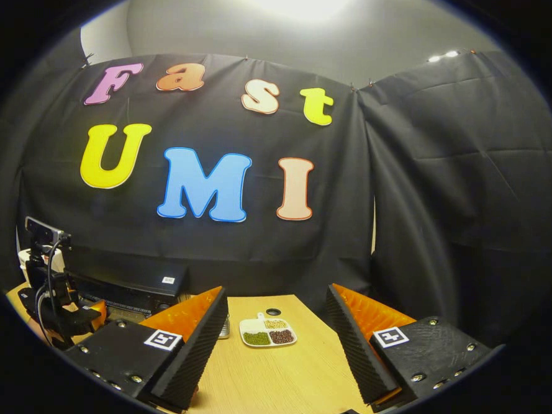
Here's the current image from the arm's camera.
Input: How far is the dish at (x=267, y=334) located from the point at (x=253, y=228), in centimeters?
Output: About 44.3cm.
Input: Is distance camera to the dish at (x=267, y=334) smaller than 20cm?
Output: nope
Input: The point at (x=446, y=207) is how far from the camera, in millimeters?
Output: About 576mm from the camera.
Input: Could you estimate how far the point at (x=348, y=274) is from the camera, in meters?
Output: I'd estimate 0.860m.
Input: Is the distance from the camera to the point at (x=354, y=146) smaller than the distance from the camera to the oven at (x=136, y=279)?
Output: nope
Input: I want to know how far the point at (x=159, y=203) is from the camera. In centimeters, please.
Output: The depth is 64.5cm.
